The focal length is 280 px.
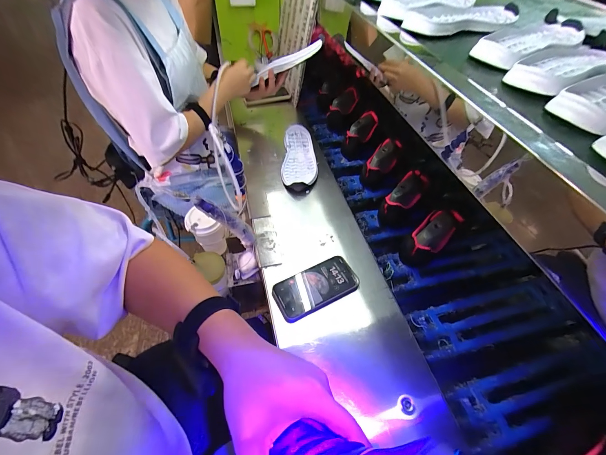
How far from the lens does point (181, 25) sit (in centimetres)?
77.0

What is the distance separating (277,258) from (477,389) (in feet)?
1.429

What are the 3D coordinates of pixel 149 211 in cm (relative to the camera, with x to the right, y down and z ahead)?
(-32.1, -3.3, 58.1)

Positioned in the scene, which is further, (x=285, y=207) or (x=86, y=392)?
(x=285, y=207)

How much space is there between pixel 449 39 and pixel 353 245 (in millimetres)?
448

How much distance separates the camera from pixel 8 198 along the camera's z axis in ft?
0.741

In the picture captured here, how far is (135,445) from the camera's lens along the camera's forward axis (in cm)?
28.6

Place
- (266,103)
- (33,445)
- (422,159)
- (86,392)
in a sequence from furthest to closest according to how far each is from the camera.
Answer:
(266,103), (422,159), (86,392), (33,445)

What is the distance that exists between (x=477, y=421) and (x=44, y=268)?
2.045 ft

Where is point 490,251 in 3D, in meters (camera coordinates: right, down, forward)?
(0.455, 0.058, 0.675)

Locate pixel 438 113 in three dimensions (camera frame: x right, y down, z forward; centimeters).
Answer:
(45.1, -38.1, 92.7)

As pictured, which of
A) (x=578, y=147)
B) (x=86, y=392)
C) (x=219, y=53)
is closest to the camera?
(x=86, y=392)

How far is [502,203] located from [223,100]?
84.7 cm

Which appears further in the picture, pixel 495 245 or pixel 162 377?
pixel 495 245

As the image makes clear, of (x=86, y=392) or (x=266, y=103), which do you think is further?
(x=266, y=103)

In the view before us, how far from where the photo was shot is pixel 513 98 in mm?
411

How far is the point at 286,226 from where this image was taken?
652 mm

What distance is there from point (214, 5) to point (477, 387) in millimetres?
1446

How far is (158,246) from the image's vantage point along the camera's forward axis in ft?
1.184

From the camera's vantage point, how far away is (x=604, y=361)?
1.775ft

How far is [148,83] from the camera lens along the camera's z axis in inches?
21.80

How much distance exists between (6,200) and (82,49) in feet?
1.628

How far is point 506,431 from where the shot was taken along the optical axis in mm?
458
